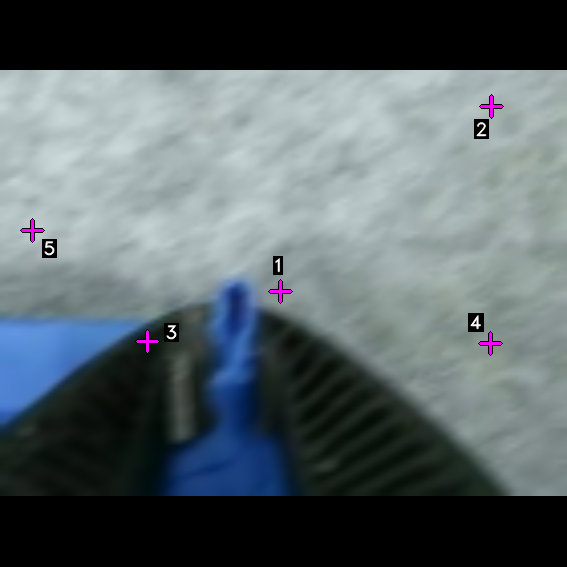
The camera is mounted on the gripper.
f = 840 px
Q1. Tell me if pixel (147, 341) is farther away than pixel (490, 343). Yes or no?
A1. No.

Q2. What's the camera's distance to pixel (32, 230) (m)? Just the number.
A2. 0.134

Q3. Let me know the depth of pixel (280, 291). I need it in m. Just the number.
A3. 0.141

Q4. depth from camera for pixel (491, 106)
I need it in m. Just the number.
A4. 0.137

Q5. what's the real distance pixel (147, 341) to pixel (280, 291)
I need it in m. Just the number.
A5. 0.028

